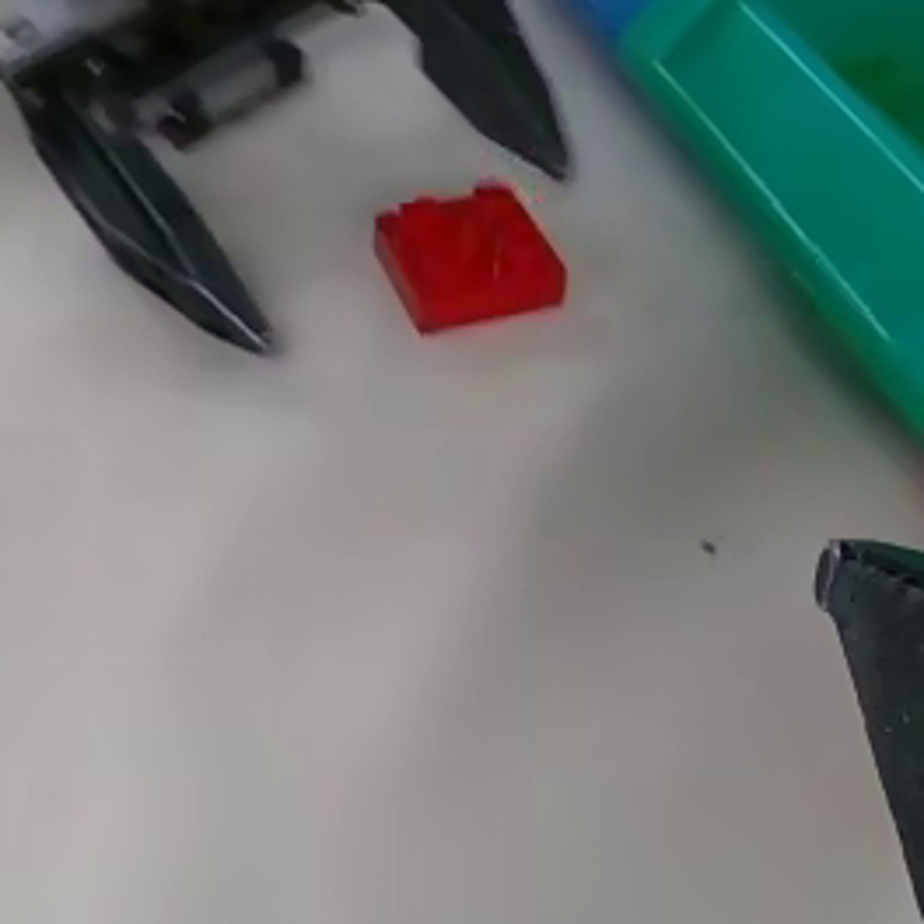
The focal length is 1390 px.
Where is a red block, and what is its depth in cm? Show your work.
Location: (470, 257)
Edges: (390, 273), (544, 242)
Size in the image = √((544 − 390)² + (273 − 242)²) = 157 px
Physical size ≈ 3.2 cm
Depth = focal length × physical size ÷ size in the image = 1390 × 3.2 ÷ 157 = 28.3 cm
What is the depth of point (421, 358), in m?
0.28
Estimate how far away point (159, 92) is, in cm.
29.5
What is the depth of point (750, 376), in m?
0.28
